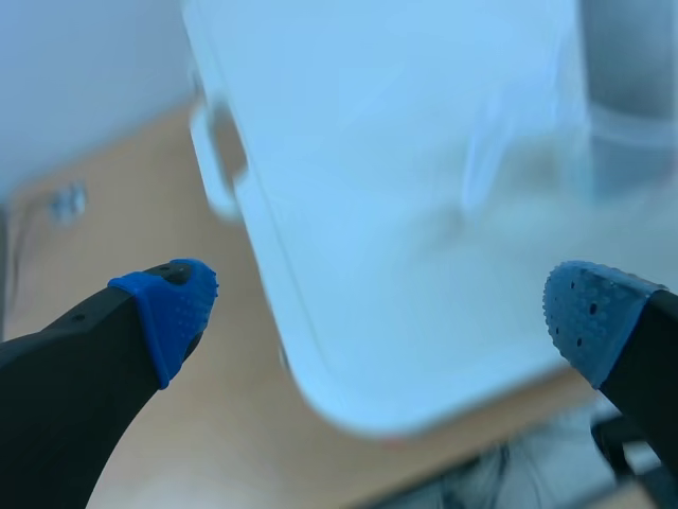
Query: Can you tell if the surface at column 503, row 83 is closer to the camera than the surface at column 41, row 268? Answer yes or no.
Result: Yes
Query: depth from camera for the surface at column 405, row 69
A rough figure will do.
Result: About 354 millimeters
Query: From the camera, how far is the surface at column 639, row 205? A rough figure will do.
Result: About 253 millimeters
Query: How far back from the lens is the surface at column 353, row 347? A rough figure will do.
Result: About 252 millimeters
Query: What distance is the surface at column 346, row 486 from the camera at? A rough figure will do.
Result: About 420 millimeters
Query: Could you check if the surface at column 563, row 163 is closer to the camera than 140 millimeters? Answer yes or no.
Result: No
